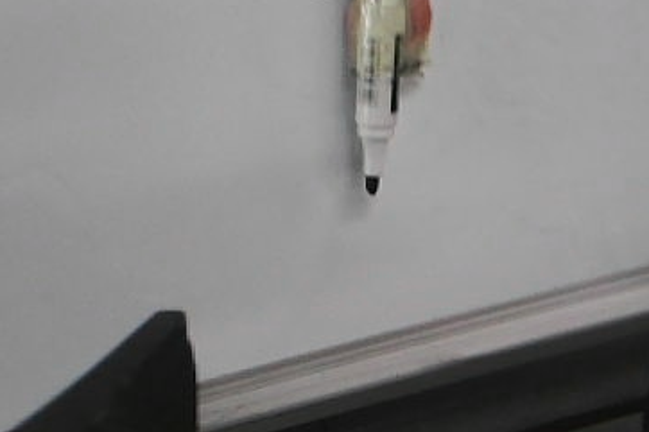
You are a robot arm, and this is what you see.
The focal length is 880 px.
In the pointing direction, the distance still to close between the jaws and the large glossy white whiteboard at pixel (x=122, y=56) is 20.4 cm.
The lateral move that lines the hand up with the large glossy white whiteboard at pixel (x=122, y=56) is 10.3 cm left.
